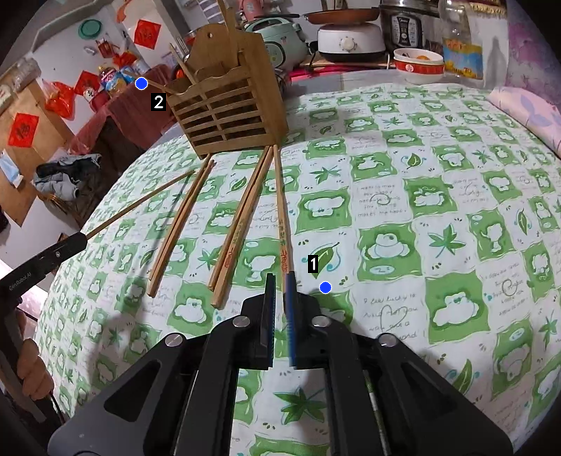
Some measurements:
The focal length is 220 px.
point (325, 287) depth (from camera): 13.2cm
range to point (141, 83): 117.6cm
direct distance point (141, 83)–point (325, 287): 194.4cm
